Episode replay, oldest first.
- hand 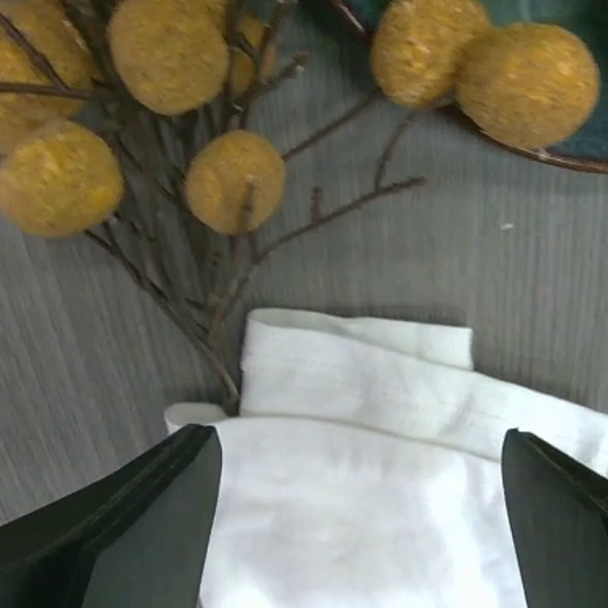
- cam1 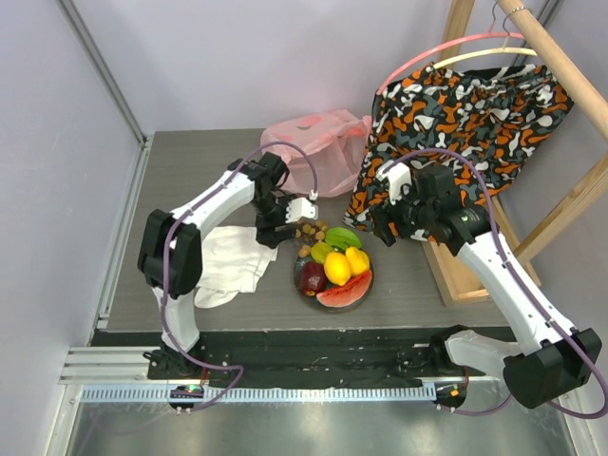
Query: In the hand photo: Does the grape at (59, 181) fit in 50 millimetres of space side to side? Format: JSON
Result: {"value": true}
